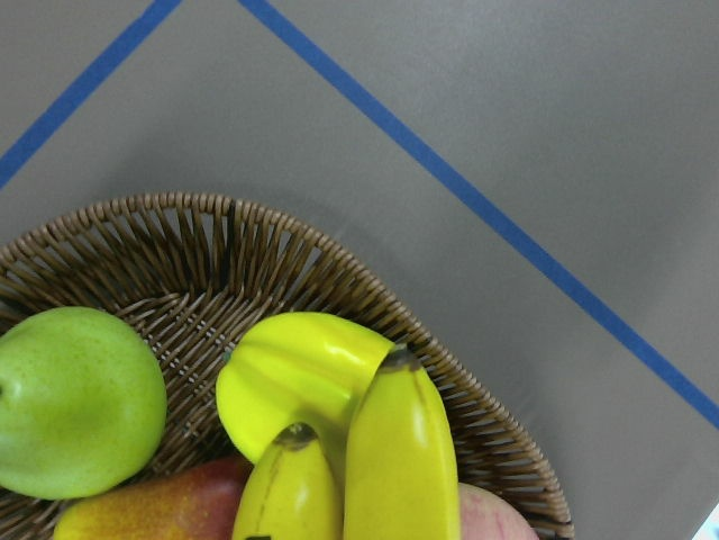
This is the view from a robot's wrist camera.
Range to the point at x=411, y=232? roughly 27.0cm
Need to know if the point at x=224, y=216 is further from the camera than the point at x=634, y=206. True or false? false
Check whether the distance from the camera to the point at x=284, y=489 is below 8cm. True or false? false
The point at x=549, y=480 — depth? roughly 23.0cm
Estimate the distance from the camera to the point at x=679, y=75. roughly 28.7cm
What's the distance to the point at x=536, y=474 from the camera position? roughly 23.3cm
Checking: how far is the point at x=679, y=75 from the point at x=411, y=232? roughly 17.5cm
